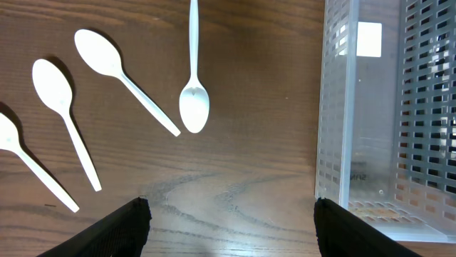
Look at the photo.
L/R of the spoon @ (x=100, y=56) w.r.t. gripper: Left
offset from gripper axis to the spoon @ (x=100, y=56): Left: 159 mm; up: 29 mm
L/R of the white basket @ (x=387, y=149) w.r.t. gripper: Right
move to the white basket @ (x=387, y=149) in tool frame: Right: 211 mm; down: 87 mm; forward: 194 mm
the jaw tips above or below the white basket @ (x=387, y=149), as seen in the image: Below
